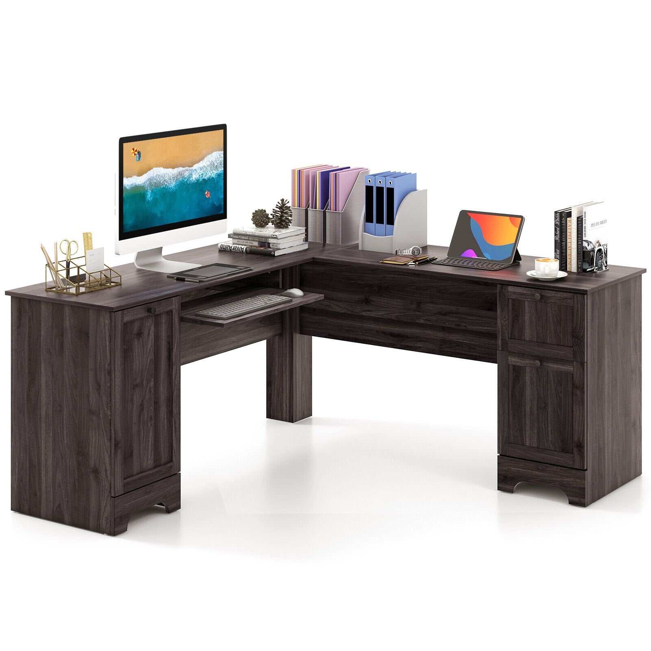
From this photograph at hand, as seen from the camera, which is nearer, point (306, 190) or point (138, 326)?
point (138, 326)

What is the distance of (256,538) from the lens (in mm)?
7880

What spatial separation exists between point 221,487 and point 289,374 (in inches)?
57.0

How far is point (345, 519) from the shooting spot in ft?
26.9

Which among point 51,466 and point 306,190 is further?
point 306,190

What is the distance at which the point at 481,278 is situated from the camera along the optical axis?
8666 millimetres

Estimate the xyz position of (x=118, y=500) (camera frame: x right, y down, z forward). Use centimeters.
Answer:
(-81, 68, 787)

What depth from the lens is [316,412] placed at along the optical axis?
10576mm

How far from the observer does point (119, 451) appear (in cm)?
781

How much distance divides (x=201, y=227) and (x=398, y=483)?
146 centimetres

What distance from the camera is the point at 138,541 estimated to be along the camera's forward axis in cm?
784

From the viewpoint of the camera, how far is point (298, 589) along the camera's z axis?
714cm

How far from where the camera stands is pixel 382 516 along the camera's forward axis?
825 cm

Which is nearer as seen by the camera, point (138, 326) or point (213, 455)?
point (138, 326)

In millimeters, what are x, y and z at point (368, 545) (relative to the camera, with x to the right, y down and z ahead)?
(166, 844, 7761)

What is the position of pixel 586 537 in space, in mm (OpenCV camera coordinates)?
(1016, 826, 7898)

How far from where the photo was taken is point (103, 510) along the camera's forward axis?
25.9 feet

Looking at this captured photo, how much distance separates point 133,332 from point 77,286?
12.7 inches

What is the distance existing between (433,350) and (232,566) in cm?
216

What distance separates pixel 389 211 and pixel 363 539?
222cm

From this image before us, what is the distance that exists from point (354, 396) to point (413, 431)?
3.20 ft
